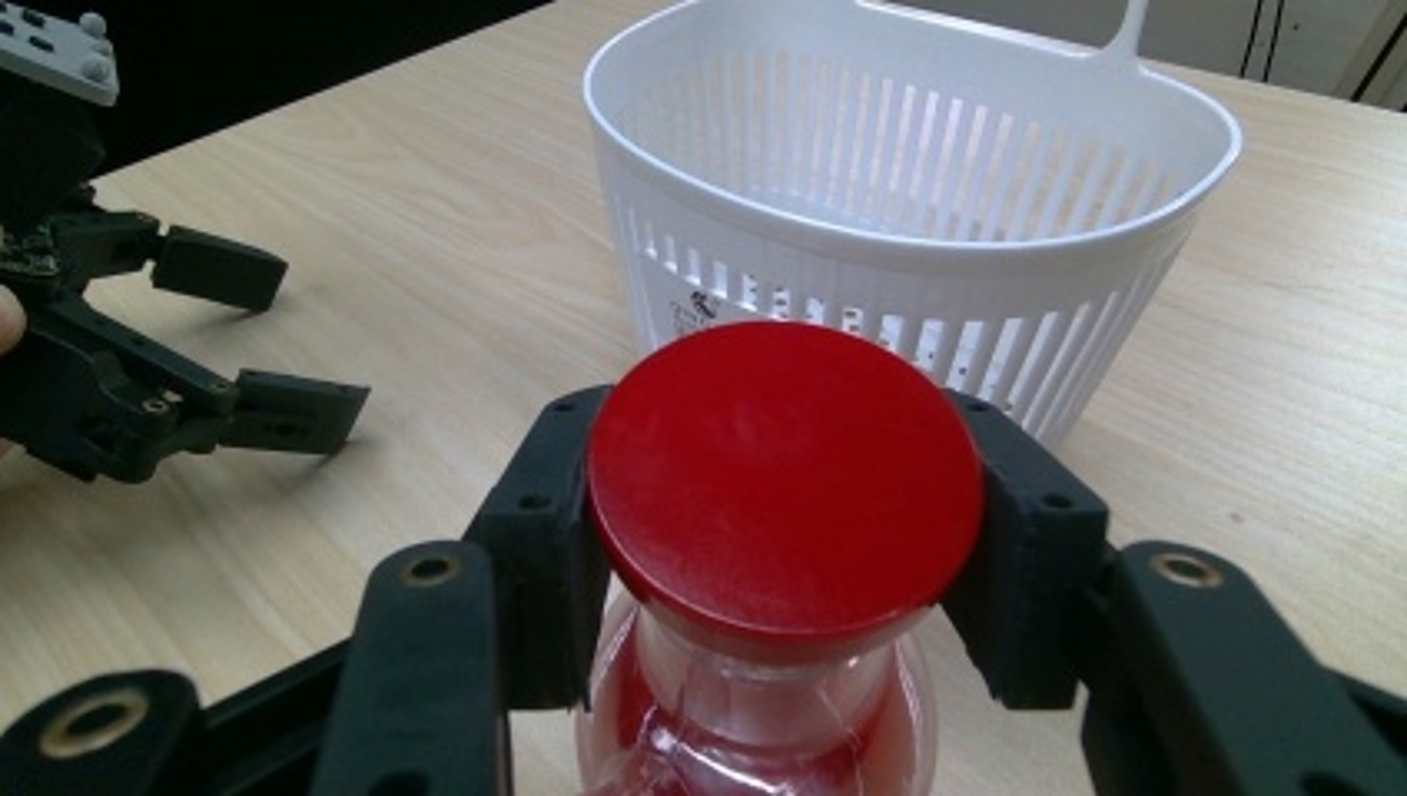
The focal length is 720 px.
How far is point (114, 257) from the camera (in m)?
0.244
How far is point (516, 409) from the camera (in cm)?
24.8
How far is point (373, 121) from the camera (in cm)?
41.0
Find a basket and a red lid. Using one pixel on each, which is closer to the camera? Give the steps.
Basket: pixel (917, 177), depth: about 23.8 cm
Red lid: pixel (784, 469), depth: about 7.3 cm
Comparison: 7.3 < 23.8
Closer to the camera: red lid
